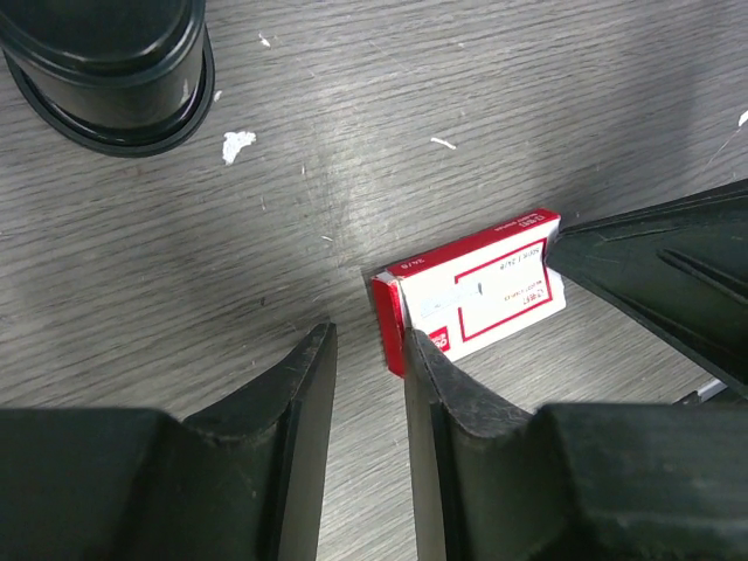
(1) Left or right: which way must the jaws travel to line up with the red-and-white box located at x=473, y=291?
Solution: Right
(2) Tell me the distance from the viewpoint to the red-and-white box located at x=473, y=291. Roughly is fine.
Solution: 16 cm
